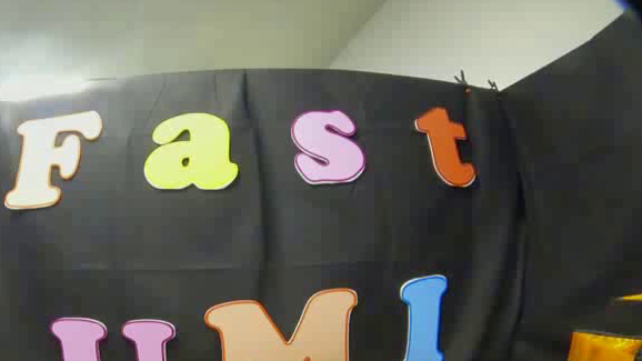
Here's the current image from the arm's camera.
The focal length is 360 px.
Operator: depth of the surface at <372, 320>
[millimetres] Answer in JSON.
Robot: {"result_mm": 736}
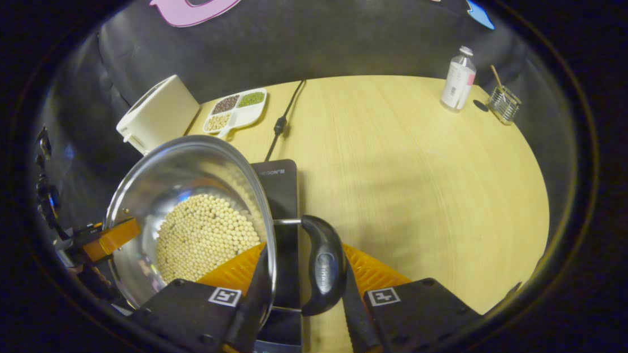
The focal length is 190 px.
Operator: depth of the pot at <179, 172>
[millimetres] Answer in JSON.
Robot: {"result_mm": 189}
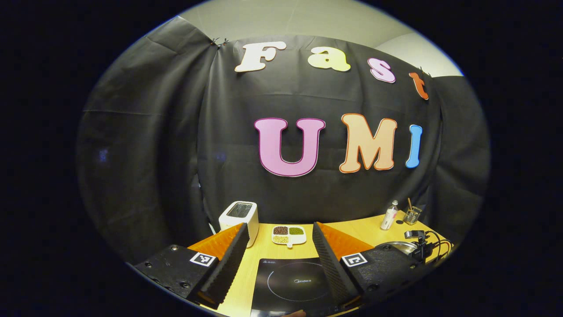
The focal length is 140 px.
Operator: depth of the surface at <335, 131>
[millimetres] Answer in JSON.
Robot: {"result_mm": 566}
